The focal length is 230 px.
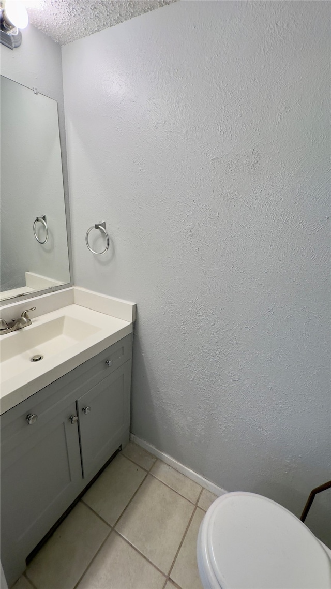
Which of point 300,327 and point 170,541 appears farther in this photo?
point 170,541

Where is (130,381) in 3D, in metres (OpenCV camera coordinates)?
(-0.21, 0.51, 1.33)

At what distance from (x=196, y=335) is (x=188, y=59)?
3.49ft

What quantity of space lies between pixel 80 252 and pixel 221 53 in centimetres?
105

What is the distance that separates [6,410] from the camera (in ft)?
2.30

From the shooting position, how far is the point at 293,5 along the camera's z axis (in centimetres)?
63

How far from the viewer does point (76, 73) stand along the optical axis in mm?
1075

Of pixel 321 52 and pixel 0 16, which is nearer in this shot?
pixel 321 52

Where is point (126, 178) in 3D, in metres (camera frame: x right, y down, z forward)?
(-0.18, -0.54, 1.04)

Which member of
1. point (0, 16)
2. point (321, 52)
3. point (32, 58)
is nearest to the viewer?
point (321, 52)

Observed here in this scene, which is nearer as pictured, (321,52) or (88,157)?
(321,52)

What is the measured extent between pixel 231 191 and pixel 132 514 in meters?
1.55

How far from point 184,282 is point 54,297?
780 mm

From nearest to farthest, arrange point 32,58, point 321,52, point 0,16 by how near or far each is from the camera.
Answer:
point 321,52, point 0,16, point 32,58

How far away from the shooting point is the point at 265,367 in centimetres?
91

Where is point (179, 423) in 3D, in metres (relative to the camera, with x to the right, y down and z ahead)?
(0.08, 0.70, 1.23)

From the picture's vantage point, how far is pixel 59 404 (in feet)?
2.94

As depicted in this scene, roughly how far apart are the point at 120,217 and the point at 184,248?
0.38m

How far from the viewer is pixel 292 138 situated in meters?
0.70

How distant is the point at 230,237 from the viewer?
869mm

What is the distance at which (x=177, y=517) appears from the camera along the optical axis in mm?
1123

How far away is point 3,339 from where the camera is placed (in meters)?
1.00

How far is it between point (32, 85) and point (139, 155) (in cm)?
63
